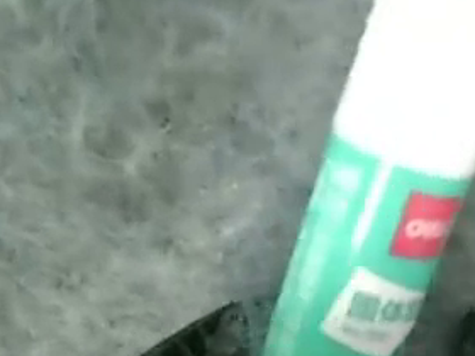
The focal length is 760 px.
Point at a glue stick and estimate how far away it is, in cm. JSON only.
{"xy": [407, 178], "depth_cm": 11.4}
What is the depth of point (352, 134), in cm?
11.6
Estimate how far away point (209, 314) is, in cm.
14.2
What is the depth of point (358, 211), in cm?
11.7
